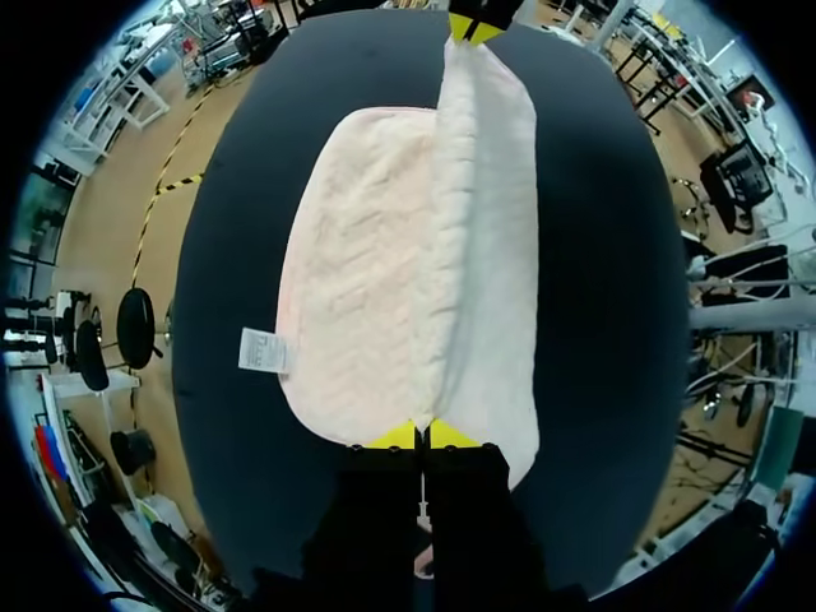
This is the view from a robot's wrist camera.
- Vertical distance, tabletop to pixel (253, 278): 0.0 cm
